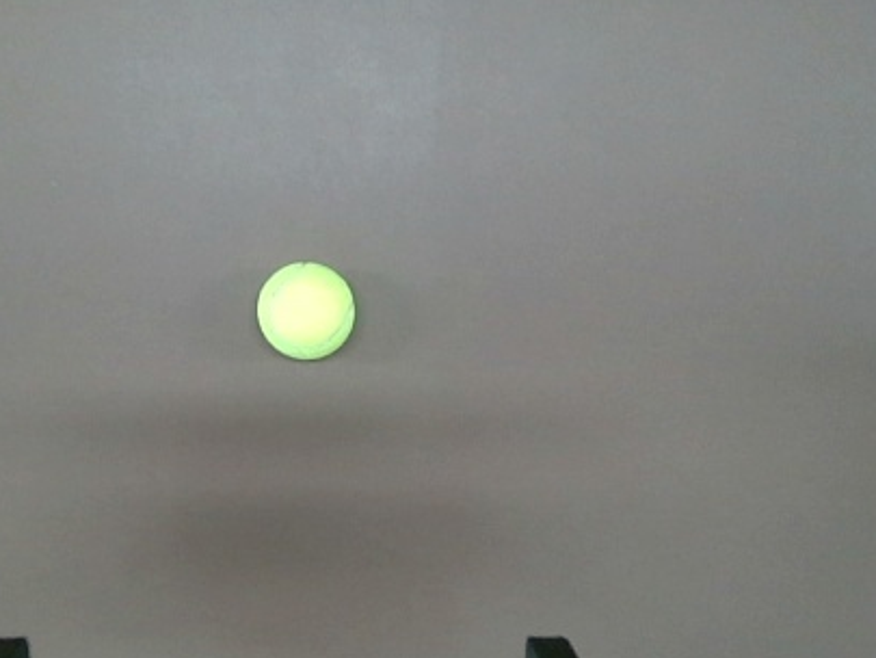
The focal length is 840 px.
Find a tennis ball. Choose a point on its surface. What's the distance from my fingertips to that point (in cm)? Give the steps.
Where the fingertips would meet: at (280, 651), depth ~ 16.4 cm
Tennis ball: at (303, 310), depth ~ 55.3 cm
Ahead = object depth - fingertip depth = 55.3 - 16.4 = 38.9 cm
Right of the fingertips ~ -0.9 cm
Down from the fingertips ~ -7.8 cm
Straight-line distance = sqrt(ahead**2 + right**2 + down**2) = sqrt(38.9**2 + (-0.9)**2 + (-7.8)**2) = 39.7 cm
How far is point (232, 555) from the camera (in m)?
0.62
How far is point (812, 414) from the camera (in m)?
0.61
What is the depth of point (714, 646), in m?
0.63
